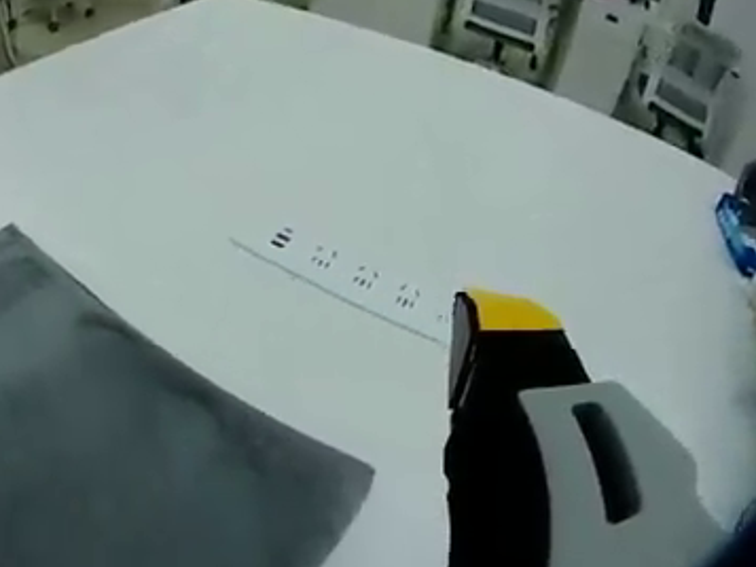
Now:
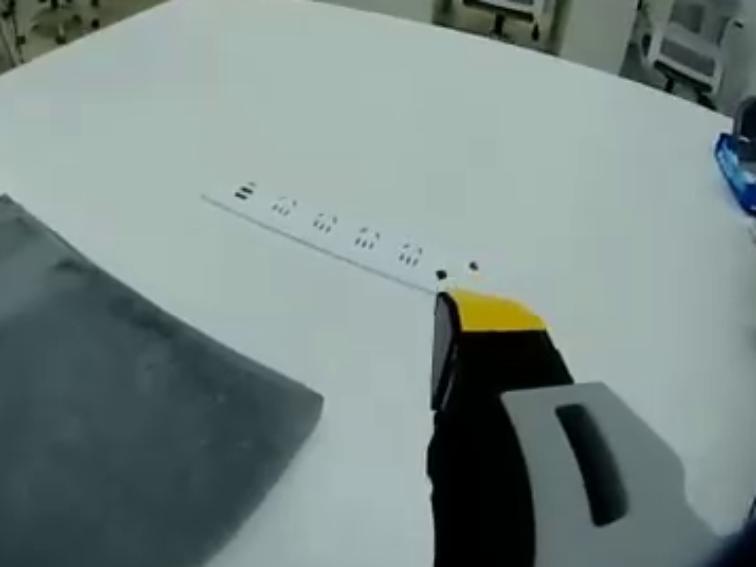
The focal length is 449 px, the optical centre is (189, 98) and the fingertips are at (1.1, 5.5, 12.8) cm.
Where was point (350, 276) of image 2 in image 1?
[392, 337]
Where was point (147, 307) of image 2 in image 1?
[187, 376]
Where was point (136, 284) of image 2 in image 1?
[170, 347]
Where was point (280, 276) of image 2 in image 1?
[323, 338]
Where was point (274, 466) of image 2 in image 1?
[325, 541]
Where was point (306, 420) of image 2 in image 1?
[357, 494]
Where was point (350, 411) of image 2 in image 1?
[397, 478]
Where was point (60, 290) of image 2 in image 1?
[83, 348]
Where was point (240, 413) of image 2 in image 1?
[288, 486]
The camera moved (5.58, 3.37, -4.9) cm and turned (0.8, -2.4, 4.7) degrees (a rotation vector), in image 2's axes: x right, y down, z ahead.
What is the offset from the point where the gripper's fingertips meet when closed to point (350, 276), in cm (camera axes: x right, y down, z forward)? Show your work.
In image 1: (392, 337)
Lens distortion: too large to triangulate
Estimated depth ≈ 32.9 cm
Right of the camera ≈ 13.1 cm
Down from the camera ≈ 14.5 cm
From the fingertips = (right, down, depth) - fingertips = (13.1, 14.5, 32.9) - (1.1, 5.5, 12.8) = (12.0, 9.0, 20.1) cm
Between the fingers? no
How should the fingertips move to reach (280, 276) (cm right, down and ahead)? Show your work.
In image 1: (323, 338)
Lens distortion: too large to triangulate
Estimated depth ≈ 33.8 cm
Right of the camera ≈ 7.4 cm
Down from the camera ≈ 14.4 cm
From the fingertips = (right, down, depth) - fingertips = (7.4, 14.4, 33.8) - (1.1, 5.5, 12.8) = (6.3, 8.9, 21.0) cm
Between the fingers? no
